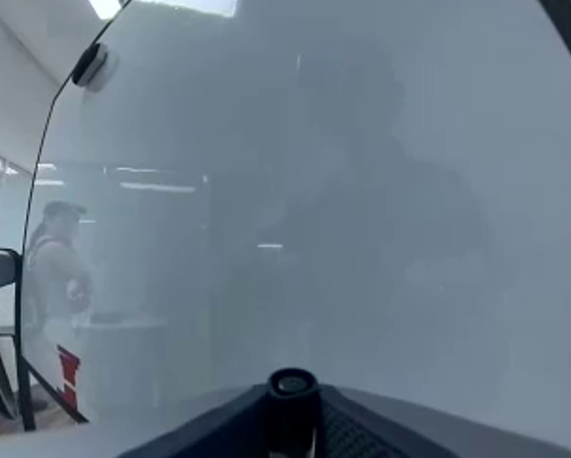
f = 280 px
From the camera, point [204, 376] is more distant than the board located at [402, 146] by 5.6 centimetres.
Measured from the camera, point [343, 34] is 19.2 centimetres away.
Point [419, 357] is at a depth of 13.1 centimetres.
